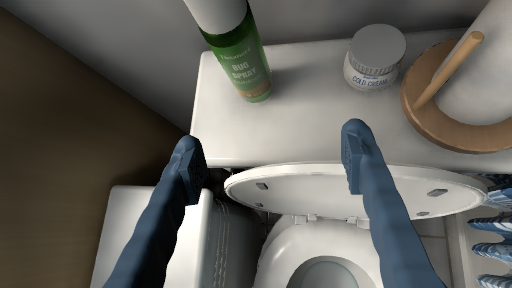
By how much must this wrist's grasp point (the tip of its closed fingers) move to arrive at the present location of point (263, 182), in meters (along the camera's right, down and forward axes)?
(-0.001, 0.044, 0.151)

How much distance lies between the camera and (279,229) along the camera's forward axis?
65.6 centimetres

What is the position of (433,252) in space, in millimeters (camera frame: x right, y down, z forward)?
(589, 360, 875)

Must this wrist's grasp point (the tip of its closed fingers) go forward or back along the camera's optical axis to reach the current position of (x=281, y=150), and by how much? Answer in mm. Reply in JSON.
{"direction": "forward", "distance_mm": 187}

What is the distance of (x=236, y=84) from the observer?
13.57 inches

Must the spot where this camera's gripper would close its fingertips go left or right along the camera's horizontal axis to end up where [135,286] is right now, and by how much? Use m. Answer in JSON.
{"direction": "left", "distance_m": 0.049}

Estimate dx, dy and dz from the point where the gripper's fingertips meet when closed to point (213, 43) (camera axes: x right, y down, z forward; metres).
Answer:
(-0.053, -0.105, 0.089)

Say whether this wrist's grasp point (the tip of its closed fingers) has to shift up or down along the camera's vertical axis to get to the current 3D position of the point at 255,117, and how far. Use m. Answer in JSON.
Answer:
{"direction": "up", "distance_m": 0.043}

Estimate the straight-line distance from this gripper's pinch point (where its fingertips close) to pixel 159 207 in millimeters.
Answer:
82

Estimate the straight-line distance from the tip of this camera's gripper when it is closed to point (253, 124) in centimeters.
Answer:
21.1

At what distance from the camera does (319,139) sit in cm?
35.6

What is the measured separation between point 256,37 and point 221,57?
0.043 m

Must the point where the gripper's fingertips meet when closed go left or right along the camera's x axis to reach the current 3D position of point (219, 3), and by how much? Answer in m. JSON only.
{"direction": "left", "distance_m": 0.040}

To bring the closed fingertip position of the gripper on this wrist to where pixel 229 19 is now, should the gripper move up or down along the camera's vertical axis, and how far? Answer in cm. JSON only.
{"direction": "up", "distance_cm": 11.6}

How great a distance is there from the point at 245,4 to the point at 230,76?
96 mm

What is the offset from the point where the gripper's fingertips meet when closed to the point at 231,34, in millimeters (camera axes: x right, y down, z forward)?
(-33, -109, 76)

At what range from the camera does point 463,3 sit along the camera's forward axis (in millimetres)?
333

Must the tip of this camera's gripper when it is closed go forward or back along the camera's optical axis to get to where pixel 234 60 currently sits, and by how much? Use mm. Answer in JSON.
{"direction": "forward", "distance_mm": 111}

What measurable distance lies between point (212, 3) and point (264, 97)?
0.179m

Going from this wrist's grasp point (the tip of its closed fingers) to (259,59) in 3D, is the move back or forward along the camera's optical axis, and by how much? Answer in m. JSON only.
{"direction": "forward", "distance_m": 0.132}
